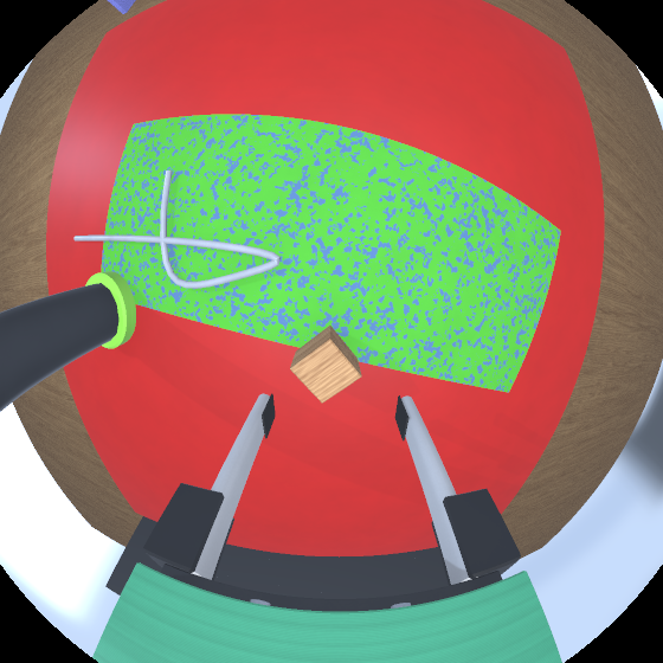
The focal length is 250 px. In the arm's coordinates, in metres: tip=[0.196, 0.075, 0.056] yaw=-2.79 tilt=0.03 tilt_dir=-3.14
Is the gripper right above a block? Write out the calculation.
Block: at (326, 365)
Going straight down, the gripper lands at: (334, 371)
Offset right in the image ≈ -0.006 m
Offset up in the image ≈ 0.006 m
Image right, in the arm's axes = (cos(yaw), sin(yaw)) = (cos(-2.79), sin(-2.79)) = (-0.939, -0.344)
Image up, in the arm's axes = (-sin(yaw), cos(yaw)) = (0.344, -0.939)
Move = offset right * image right + offset up * image up = -0.006 * (-0.939, -0.344) + 0.006 * (0.344, -0.939) = (0.008, -0.004) m
Target = tip + move = (0.196, 0.075) + (0.008, -0.004) = (0.204, 0.071) m
Length of the move = sqrt(0.008^2 + (-0.004)^2) = 0.009 m
Lined up (within 0.02 m)? 0.009 < 0.02, so yes
